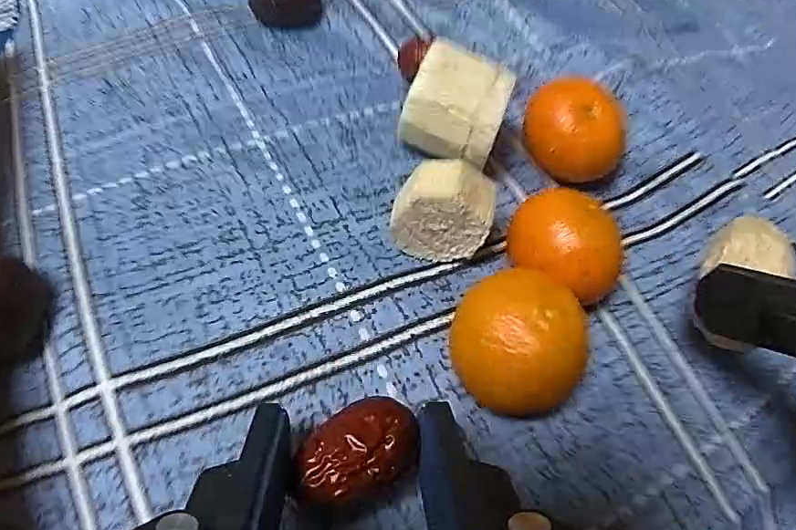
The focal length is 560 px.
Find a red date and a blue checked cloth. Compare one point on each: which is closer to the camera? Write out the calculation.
Red date: pixel (366, 444), depth ≈ 11.2 cm
Blue checked cloth: pixel (198, 172), depth ≈ 17.5 cm
Comparison: 11.2 < 17.5
Answer: red date
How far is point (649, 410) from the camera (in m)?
0.140
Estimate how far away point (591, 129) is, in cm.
16.5
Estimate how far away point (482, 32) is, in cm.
22.7
